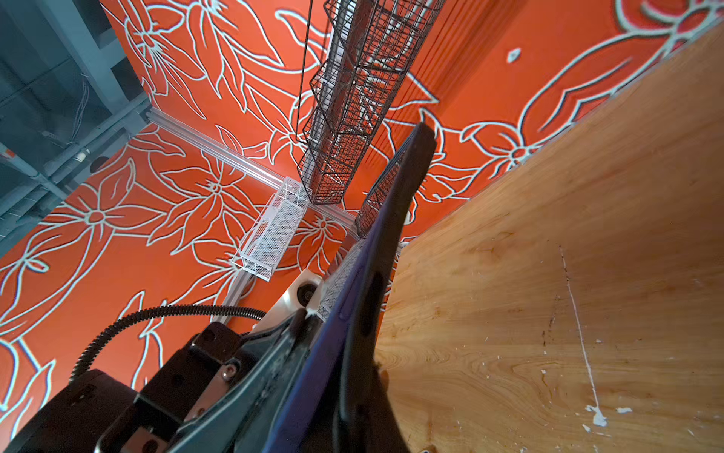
Give me the range from the camera to the surface at (159, 280). In mm, please. Tell me briefly.
Answer:
Depth: 680 mm.
Find the distance between the surface at (295, 239) and the camera. In mm, please. Tell me briefly.
Answer:
Estimated at 833 mm.
Looking at this photo, would you say the surface at (641, 430) is nearer to the camera than the surface at (564, 290)? Write 1 for yes and 0 for no.
Answer:
1
